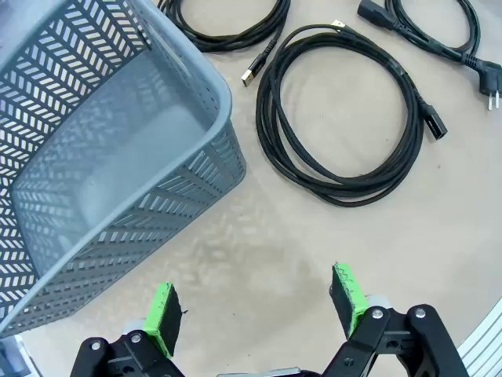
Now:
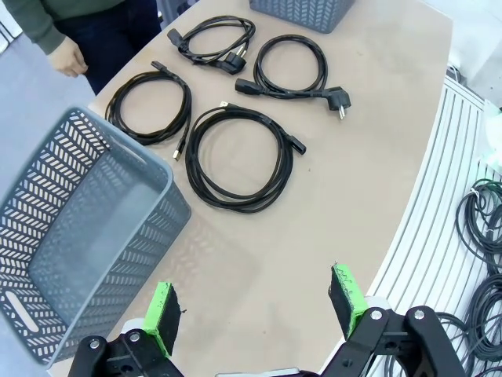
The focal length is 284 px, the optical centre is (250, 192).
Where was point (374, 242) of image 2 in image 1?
[478, 301]
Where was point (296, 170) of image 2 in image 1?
[420, 160]
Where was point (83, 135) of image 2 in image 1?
[113, 19]
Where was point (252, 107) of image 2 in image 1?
[378, 44]
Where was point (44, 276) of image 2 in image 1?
[25, 201]
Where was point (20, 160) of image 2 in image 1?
hidden
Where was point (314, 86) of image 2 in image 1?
[466, 49]
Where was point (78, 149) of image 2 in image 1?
[102, 38]
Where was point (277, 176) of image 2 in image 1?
[397, 160]
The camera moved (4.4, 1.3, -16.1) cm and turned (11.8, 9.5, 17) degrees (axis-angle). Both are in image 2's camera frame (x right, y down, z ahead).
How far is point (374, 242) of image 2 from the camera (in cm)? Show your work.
In image 1: (478, 301)
Lens distortion: too large to triangulate
Estimated depth ≈ 38.2 cm
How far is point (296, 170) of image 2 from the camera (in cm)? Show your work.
In image 1: (420, 160)
Lens distortion: too large to triangulate
Estimated depth ≈ 42.3 cm
